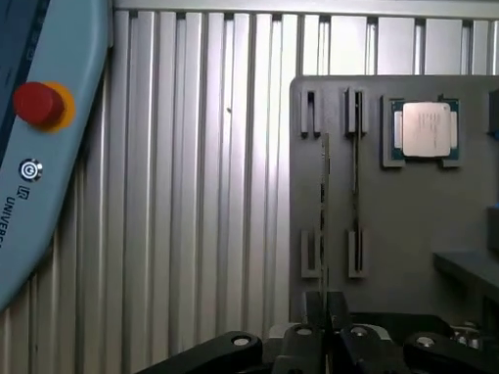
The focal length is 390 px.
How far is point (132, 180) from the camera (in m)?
0.323
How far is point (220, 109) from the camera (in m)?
0.322
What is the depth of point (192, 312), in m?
0.324
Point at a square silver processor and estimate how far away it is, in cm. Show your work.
Pixel: (425, 133)
Endpoints: (395, 129), (456, 129)
Size in pixels = 456 − 395 = 61 px
Real size ≈ 4.8 cm
Distance = focal length × real size ÷ size in pixels = 390 × 4.8 ÷ 61 = 30.7 cm
